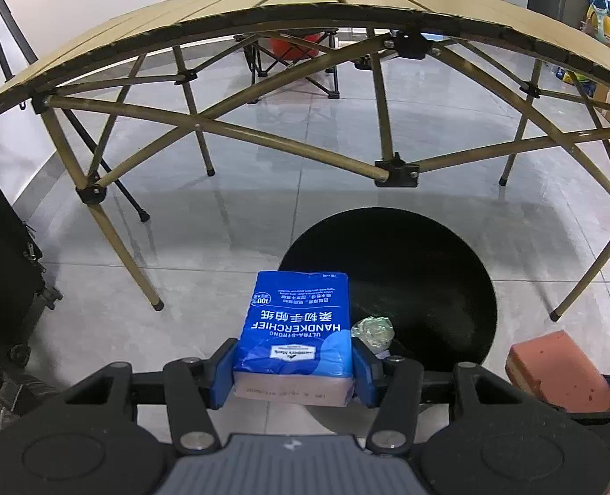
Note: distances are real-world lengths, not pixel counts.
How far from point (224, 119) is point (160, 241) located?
575 millimetres

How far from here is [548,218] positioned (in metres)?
0.704

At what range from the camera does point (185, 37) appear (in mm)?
183

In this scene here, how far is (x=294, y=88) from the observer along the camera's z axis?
1.227 metres

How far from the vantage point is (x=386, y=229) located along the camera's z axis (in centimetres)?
37.1

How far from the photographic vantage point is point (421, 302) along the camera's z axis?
421 mm

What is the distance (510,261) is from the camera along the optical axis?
62.6 cm

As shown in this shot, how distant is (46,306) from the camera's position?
0.614 meters

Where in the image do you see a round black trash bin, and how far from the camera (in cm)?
(427, 279), 38.7 cm

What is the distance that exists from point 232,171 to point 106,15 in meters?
1.708

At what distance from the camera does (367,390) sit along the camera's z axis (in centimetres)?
10.1

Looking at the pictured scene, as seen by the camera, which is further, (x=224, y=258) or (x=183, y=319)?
(x=224, y=258)

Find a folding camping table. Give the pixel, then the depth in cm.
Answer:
[251,12], 17.1 cm

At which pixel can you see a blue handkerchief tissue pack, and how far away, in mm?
(296, 327), 144 mm

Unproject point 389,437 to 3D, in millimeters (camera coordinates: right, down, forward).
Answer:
(18, 40, 59)

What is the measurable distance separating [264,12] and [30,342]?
0.820 m

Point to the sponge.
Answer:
(559, 371)

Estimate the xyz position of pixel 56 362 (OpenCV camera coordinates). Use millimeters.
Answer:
(-533, 240, 520)

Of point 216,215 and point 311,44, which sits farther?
point 216,215

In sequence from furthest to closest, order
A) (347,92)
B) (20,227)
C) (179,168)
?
(347,92)
(179,168)
(20,227)

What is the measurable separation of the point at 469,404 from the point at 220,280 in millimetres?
610
